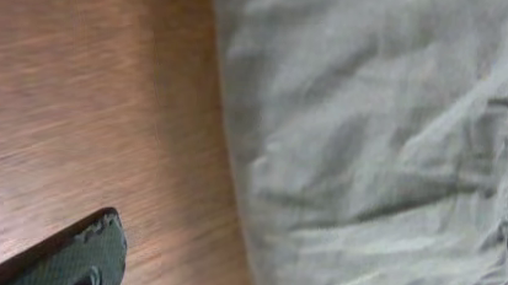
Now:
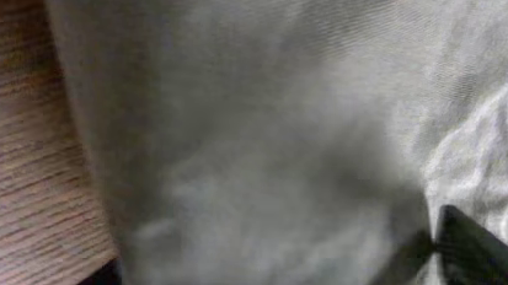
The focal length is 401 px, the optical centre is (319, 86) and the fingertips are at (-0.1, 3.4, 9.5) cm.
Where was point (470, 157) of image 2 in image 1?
[439, 156]
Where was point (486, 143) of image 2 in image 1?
[454, 148]
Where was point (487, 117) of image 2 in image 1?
[453, 131]
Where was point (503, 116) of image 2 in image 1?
[468, 131]
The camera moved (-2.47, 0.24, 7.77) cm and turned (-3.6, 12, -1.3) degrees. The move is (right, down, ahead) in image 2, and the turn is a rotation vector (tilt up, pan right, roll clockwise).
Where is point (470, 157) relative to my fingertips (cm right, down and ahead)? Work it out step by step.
Match in image 1: (439, 156)
Lens distortion: small
With the camera's turn undone = (439, 156) rotated by (3.6, -12, 1.3) degrees = (350, 130)
Parallax in x = 350 - 470 = -120 px
Pixels from centre = 350 - 319 = 31 px
Depth = (focal length * move right - pixels from centre * move ahead) / parallax = (401 * (-2.47) - 31 * 7.77) / (-120) = (-990.47 - 240.87) / (-120) = -1231.34 / (-120) = 10.3 cm
Right of the camera = (x - centre x) * depth / focal length = (470 - 319) * 10.3 / 401 = 3.9 cm
Down from the camera = (y - centre y) * depth / focal length = (157 - 86) * 10.3 / 401 = 1.8 cm
From the fingertips = (right, down, depth) - fingertips = (3.9, 1.8, 10.3) - (-0.1, 3.4, 9.5) = (4.0, -1.6, 0.8) cm
Between the fingers? maybe
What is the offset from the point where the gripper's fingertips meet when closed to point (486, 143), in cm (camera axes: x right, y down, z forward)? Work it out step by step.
Match in image 1: (454, 148)
Lens distortion: small
With the camera's turn undone = (454, 148) rotated by (3.6, -12, 1.3) degrees = (364, 122)
Parallax in x = 364 - 486 = -122 px
Pixels from centre = 364 - 319 = 45 px
Depth = (focal length * move right - pixels from centre * move ahead) / parallax = (401 * (-2.47) - 45 * 7.77) / (-122) = (-990.47 - 349.65) / (-122) = -1340.12 / (-122) = 11.0 cm
Right of the camera = (x - centre x) * depth / focal length = (486 - 319) * 11.0 / 401 = 4.6 cm
Down from the camera = (y - centre y) * depth / focal length = (143 - 86) * 11.0 / 401 = 1.6 cm
From the fingertips = (right, down, depth) - fingertips = (4.6, 1.6, 11.0) - (-0.1, 3.4, 9.5) = (4.7, -1.8, 1.5) cm
Between the fingers? no
